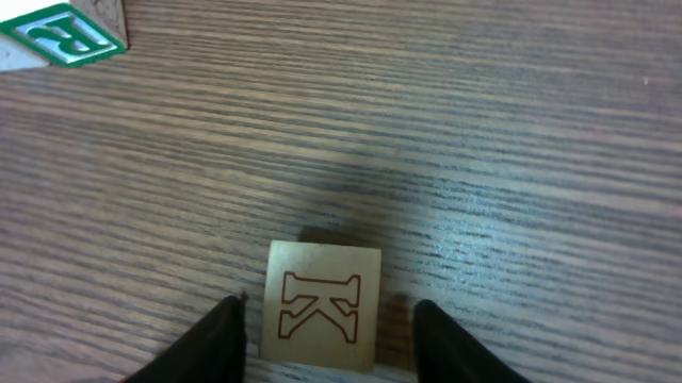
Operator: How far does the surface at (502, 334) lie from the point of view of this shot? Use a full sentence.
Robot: The surface at (502, 334) has a depth from the camera of 0.109m.
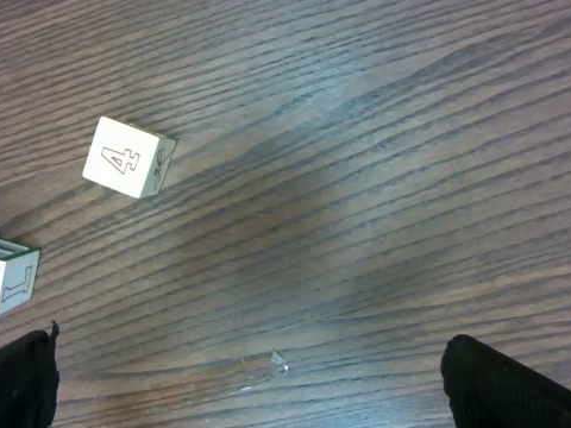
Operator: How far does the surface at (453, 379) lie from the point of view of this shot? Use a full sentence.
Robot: The surface at (453, 379) has a depth from the camera of 0.094m.
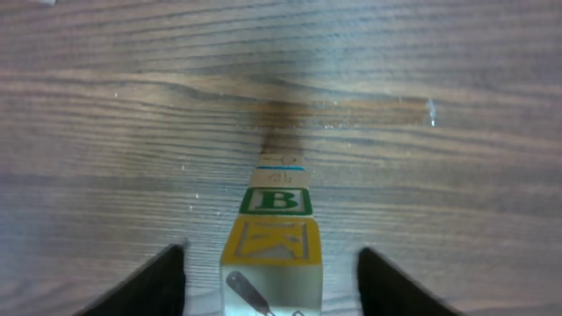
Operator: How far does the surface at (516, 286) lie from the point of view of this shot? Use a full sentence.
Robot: The surface at (516, 286) has a depth from the camera of 0.218m.
